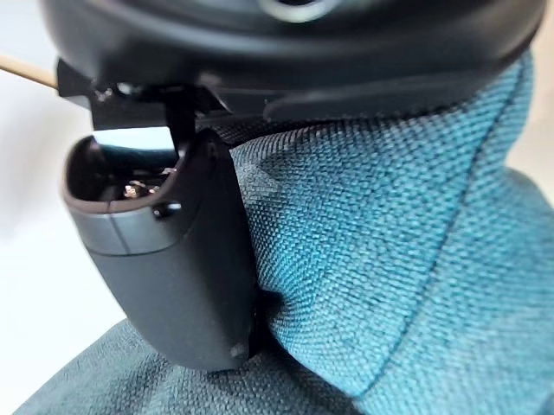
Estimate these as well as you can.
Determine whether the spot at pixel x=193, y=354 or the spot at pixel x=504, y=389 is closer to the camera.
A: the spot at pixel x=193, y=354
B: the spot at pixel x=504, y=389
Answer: B
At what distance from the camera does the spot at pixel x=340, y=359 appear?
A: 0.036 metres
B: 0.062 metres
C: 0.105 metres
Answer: B
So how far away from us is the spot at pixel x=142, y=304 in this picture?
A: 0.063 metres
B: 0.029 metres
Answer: A
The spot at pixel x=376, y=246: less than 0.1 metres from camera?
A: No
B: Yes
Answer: B
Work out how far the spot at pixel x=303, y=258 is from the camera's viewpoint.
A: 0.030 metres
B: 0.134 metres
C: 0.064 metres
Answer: C
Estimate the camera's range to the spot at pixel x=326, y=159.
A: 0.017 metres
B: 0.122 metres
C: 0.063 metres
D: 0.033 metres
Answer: C
